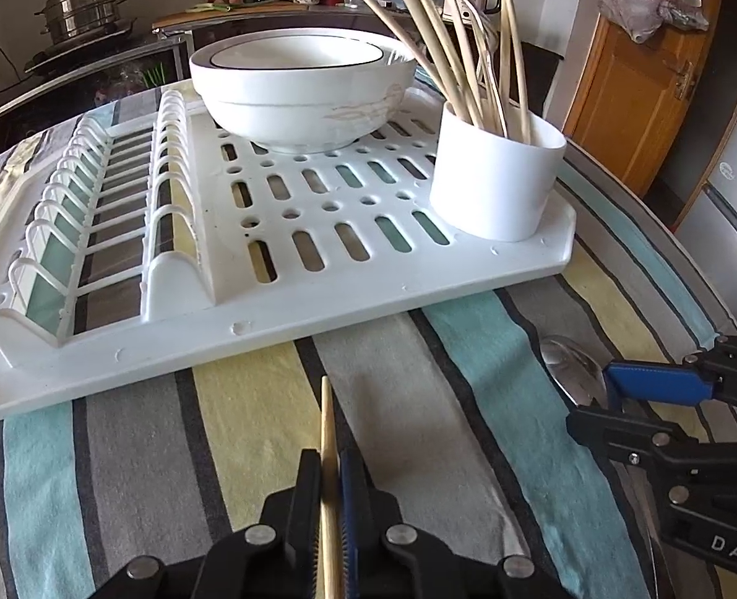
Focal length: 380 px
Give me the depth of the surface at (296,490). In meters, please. Its depth is about 0.092 m.
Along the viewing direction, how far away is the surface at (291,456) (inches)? The camera is 5.0 in from the surface at (291,456).
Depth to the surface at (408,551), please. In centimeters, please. Its depth is about 6.8 cm.
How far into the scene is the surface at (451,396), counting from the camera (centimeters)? That's 14.9 cm.
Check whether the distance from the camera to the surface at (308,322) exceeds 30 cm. No
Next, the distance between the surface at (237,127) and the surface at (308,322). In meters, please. Roughly 0.147 m in a straight line.
